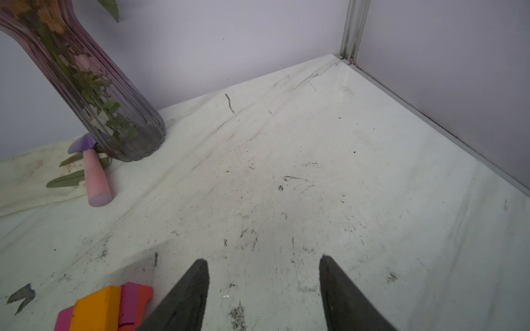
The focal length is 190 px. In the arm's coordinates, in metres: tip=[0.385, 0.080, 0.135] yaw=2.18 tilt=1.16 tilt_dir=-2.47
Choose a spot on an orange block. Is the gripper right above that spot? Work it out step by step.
Orange block: pixel (96, 311)
Going straight down, the gripper lands at: (279, 294)
Gap right in the picture ≈ -0.141 m
Gap up in the picture ≈ -0.013 m
Picture right, in the arm's axes = (cos(yaw), sin(yaw)) = (cos(2.18), sin(2.18)) = (-0.572, 0.820)
Picture up, in the arm's axes = (-sin(yaw), cos(yaw)) = (-0.820, -0.572)
Move = gap right · picture right + gap up · picture up = -0.141 · (-0.572, 0.820) + (-0.013) · (-0.820, -0.572) = (0.091, -0.108) m
Goal = tip + move = (0.385, 0.080) + (0.091, -0.108) = (0.476, -0.028) m
Length of the move = √(0.091² + (-0.108)²) = 0.141 m
Lined up (within 0.02 m)? 0.141 ≥ 0.02, so no
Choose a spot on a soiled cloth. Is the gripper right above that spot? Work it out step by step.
Soiled cloth: pixel (41, 168)
Going straight down, the gripper lands at: (279, 294)
Gap right in the picture ≈ -0.395 m
Gap up in the picture ≈ 0.177 m
Picture right, in the arm's axes = (cos(yaw), sin(yaw)) = (cos(2.18), sin(2.18)) = (-0.572, 0.820)
Picture up, in the arm's axes = (-sin(yaw), cos(yaw)) = (-0.820, -0.572)
Move = gap right · picture right + gap up · picture up = -0.395 · (-0.572, 0.820) + 0.177 · (-0.820, -0.572) = (0.081, -0.425) m
Goal = tip + move = (0.385, 0.080) + (0.081, -0.425) = (0.466, -0.345) m
Length of the move = √(0.081² + (-0.425)²) = 0.433 m
Lined up (within 0.02 m)? 0.433 ≥ 0.02, so no
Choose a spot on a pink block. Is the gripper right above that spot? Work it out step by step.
Pink block: pixel (67, 320)
Going straight down, the gripper lands at: (279, 294)
Gap right in the picture ≈ -0.179 m
Gap up in the picture ≈ -0.017 m
Picture right, in the arm's axes = (cos(yaw), sin(yaw)) = (cos(2.18), sin(2.18)) = (-0.572, 0.820)
Picture up, in the arm's axes = (-sin(yaw), cos(yaw)) = (-0.820, -0.572)
Move = gap right · picture right + gap up · picture up = -0.179 · (-0.572, 0.820) + (-0.017) · (-0.820, -0.572) = (0.116, -0.137) m
Goal = tip + move = (0.385, 0.080) + (0.116, -0.137) = (0.501, -0.057) m
Length of the move = √(0.116² + (-0.137)²) = 0.180 m
Lined up (within 0.02 m)? 0.180 ≥ 0.02, so no
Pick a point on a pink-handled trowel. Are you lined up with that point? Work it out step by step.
Pink-handled trowel: pixel (98, 191)
Going straight down, the gripper lands at: (279, 294)
Gap right in the picture ≈ -0.243 m
Gap up in the picture ≈ 0.116 m
Picture right, in the arm's axes = (cos(yaw), sin(yaw)) = (cos(2.18), sin(2.18)) = (-0.572, 0.820)
Picture up, in the arm's axes = (-sin(yaw), cos(yaw)) = (-0.820, -0.572)
Move = gap right · picture right + gap up · picture up = -0.243 · (-0.572, 0.820) + 0.116 · (-0.820, -0.572) = (0.044, -0.266) m
Goal = tip + move = (0.385, 0.080) + (0.044, -0.266) = (0.429, -0.186) m
Length of the move = √(0.044² + (-0.266)²) = 0.270 m
Lined up (within 0.02 m)? 0.270 ≥ 0.02, so no
